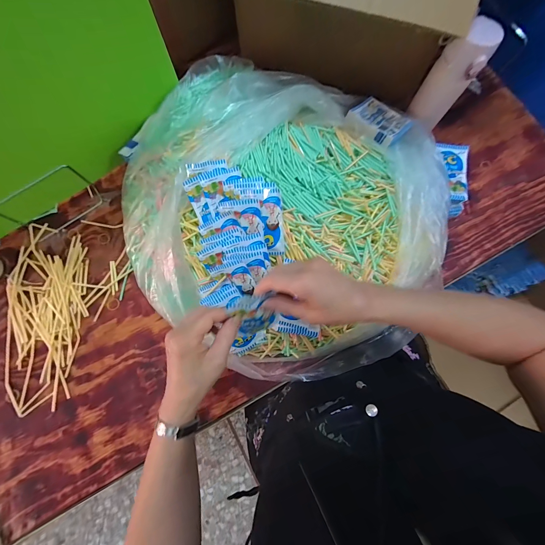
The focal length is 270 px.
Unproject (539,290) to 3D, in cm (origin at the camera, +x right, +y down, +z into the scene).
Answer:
(82.8, 5.7, 82.7)

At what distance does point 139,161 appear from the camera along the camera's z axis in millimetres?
472

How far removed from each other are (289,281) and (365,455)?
164 millimetres

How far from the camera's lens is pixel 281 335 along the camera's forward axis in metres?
0.453

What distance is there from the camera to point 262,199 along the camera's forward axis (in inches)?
15.83

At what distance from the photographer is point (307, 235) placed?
1.456ft

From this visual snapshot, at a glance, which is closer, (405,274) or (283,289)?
(283,289)

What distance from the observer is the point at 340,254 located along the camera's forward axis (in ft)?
1.488

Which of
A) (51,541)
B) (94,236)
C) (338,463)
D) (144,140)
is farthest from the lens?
(51,541)

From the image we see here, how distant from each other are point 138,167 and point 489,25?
601 millimetres

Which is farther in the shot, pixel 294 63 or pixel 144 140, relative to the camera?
pixel 294 63

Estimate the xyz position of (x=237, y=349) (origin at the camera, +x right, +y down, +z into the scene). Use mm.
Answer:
(-57, 127, 438)

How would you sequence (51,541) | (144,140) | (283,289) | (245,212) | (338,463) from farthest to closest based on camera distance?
(51,541)
(144,140)
(245,212)
(283,289)
(338,463)

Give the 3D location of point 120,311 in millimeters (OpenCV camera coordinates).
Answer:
(-283, 73, 497)

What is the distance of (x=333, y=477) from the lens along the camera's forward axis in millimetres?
211

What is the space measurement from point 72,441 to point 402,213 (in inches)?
27.22

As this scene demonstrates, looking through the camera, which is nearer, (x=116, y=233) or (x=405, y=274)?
(x=405, y=274)

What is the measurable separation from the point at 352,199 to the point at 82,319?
0.545 metres

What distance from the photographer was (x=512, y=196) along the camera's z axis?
567mm

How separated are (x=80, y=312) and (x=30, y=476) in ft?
0.917

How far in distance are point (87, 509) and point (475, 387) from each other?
1.364 metres

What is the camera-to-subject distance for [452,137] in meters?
0.597

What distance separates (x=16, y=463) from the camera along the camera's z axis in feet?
1.483
